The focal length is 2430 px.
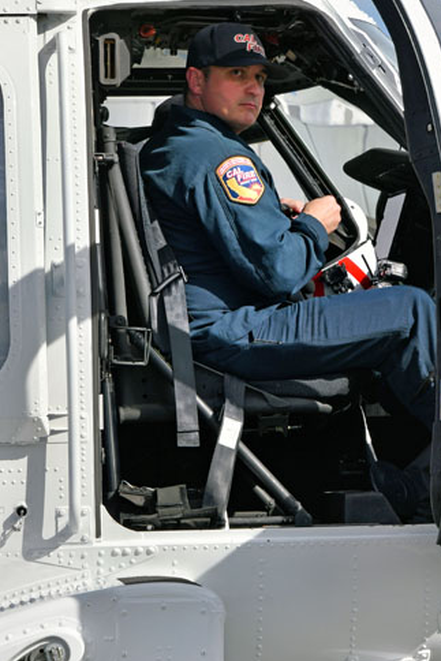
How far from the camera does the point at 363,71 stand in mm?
7728

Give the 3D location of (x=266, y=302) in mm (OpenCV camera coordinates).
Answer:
(144, -87, 7558)

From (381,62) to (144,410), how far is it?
1472mm

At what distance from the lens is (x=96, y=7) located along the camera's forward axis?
22.5ft

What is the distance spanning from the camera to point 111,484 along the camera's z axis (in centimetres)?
699

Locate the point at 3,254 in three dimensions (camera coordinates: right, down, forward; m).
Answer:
(-0.59, -0.20, 6.55)

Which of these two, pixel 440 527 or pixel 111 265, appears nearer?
pixel 440 527

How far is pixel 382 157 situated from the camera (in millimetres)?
9414

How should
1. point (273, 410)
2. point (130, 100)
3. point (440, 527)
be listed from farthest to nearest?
point (130, 100) > point (273, 410) > point (440, 527)

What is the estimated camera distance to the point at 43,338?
6487 millimetres

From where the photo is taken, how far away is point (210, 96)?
7710mm

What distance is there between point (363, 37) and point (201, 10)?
1.75 feet

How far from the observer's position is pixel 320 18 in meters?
7.51

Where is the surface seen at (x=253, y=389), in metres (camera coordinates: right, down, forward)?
(0.10, 0.18, 7.31)

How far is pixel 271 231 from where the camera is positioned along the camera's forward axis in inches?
280

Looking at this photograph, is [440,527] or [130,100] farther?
[130,100]

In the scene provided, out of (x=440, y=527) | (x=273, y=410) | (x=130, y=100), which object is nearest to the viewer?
(x=440, y=527)

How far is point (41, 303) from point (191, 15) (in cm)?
179

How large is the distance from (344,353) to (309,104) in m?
5.88

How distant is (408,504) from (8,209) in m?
1.63

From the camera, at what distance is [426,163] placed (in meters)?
6.53

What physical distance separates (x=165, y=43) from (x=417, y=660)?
8.70 ft
